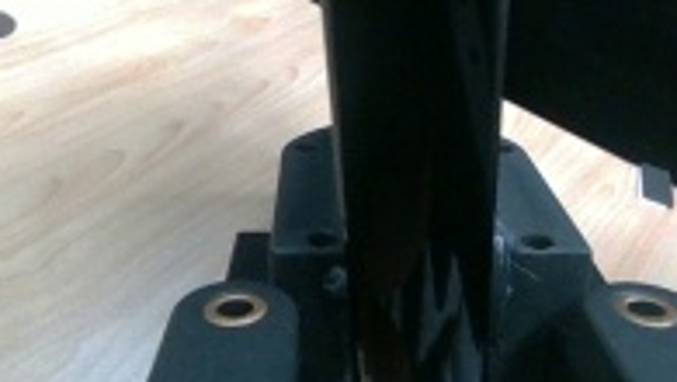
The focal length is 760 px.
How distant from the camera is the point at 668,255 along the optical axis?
0.467 metres

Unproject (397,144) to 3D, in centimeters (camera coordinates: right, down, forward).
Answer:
(0.5, -0.4, 6.5)

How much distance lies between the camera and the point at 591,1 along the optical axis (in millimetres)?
1244

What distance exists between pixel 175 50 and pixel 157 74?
0.037m

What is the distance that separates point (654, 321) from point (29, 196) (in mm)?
360

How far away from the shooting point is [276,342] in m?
0.070

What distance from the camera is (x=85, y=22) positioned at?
1.741 ft

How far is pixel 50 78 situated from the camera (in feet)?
1.533

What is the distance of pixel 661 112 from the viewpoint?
125.8 centimetres

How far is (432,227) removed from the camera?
0.069 meters

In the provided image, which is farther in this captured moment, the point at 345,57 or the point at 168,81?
the point at 168,81

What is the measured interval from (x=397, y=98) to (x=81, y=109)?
419 millimetres

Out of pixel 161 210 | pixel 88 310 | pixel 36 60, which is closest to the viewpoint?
pixel 88 310

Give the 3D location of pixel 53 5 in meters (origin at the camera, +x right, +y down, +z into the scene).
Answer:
(-0.207, -0.135, 0.539)

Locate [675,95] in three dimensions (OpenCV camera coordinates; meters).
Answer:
(0.548, -0.156, 1.230)

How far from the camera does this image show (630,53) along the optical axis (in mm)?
1241

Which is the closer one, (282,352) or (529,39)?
(282,352)

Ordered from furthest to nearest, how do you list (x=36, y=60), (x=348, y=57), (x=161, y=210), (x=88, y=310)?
(x=36, y=60) → (x=161, y=210) → (x=88, y=310) → (x=348, y=57)

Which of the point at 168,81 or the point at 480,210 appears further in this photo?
the point at 168,81

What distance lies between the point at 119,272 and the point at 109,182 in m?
0.067

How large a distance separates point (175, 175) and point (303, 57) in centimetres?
17.9

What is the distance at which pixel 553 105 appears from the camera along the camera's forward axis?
4.478 feet

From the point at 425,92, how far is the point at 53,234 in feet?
1.098
